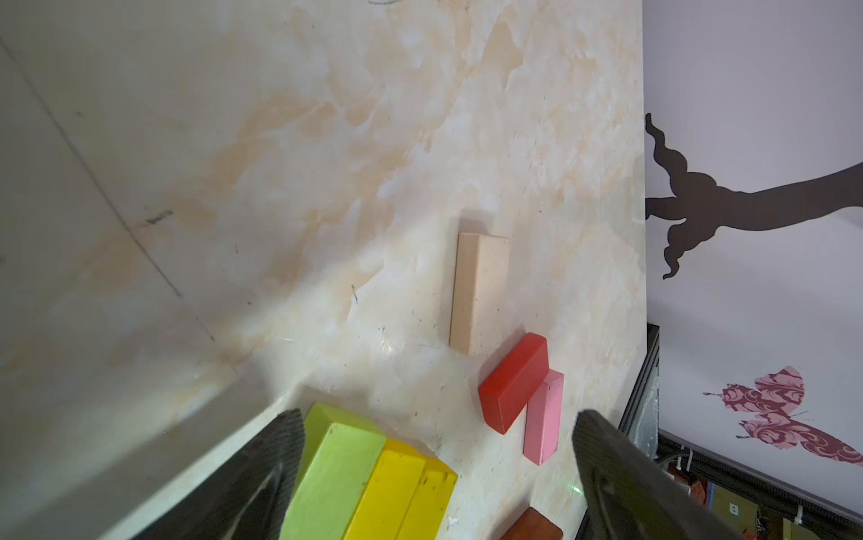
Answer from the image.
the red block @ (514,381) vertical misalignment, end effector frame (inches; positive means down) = 2.3
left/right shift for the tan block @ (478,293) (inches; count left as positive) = -0.9
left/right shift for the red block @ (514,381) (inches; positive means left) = -1.9
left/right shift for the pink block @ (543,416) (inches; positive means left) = -3.2
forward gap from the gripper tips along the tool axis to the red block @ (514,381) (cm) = 7.1
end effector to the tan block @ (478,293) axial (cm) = 7.2
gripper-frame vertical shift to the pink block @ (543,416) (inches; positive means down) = 4.3
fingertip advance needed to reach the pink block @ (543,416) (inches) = 3.4
